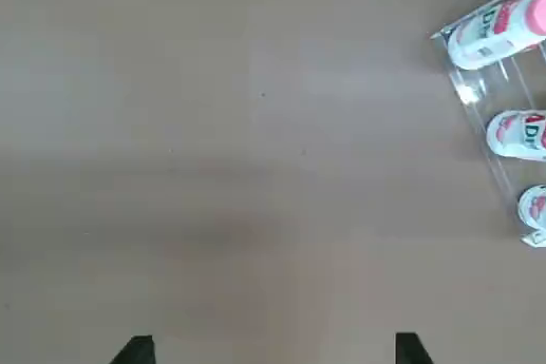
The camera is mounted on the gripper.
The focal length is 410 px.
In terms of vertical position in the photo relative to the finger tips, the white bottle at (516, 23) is further up.
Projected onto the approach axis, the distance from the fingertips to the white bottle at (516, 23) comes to 28.5 centimetres.
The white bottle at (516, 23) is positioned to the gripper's right.
